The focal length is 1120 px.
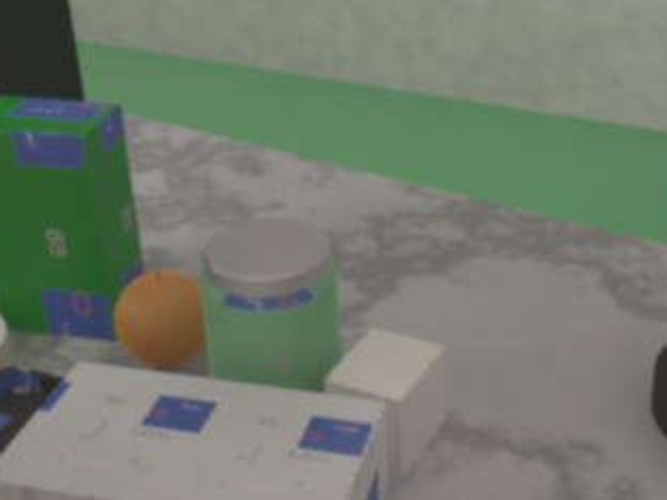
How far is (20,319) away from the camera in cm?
84.8

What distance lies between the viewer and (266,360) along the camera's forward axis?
0.674 metres

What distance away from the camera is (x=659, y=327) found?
2.680 feet

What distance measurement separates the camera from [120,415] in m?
0.651

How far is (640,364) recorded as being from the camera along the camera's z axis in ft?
2.554

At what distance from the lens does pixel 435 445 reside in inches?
28.08

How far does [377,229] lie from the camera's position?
0.970 meters

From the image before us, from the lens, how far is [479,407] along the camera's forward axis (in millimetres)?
745
